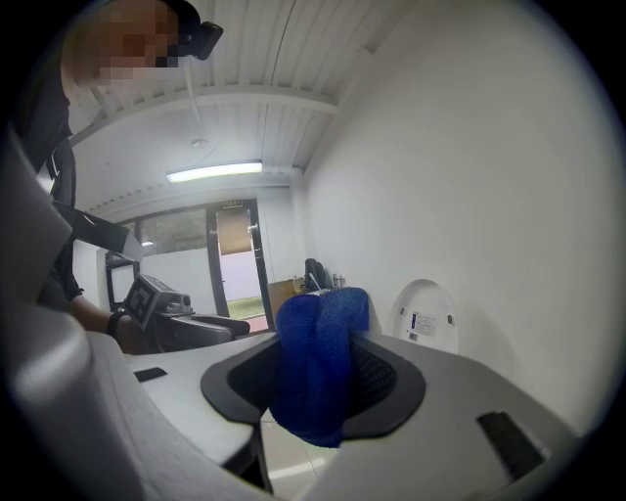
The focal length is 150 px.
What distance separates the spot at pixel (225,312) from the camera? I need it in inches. 91.7 inches
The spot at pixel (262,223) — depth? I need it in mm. 2499 millimeters
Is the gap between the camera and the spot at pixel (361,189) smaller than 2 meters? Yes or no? Yes
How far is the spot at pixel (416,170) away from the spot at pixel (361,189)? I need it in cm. 54.3 centimeters
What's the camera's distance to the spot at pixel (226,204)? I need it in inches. 98.1 inches
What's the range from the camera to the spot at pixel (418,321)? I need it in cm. 62.0 centimeters
